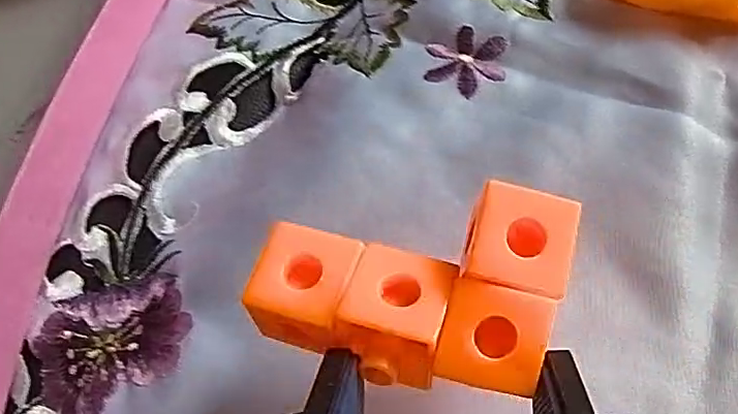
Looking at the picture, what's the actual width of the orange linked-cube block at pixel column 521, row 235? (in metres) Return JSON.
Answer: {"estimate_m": 0.020}
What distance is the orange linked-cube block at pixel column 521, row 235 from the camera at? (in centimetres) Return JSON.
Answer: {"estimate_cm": 12.0}
